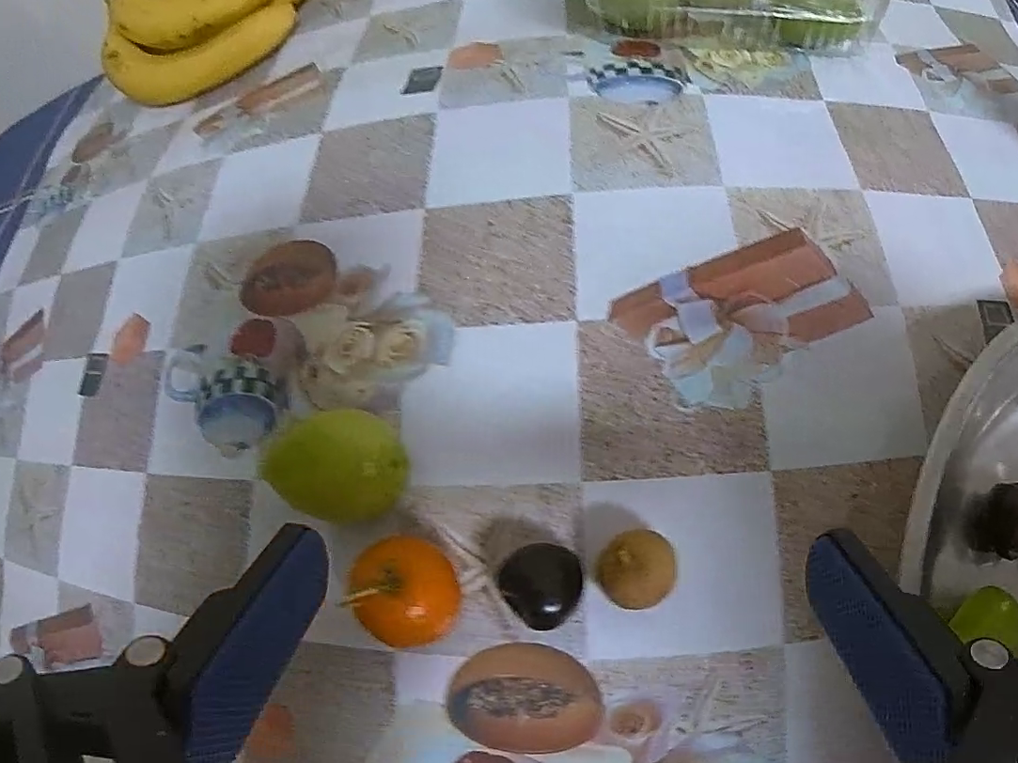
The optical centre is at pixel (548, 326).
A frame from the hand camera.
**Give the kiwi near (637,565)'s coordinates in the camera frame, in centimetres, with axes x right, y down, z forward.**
(2.2, 6.0, 16.1)

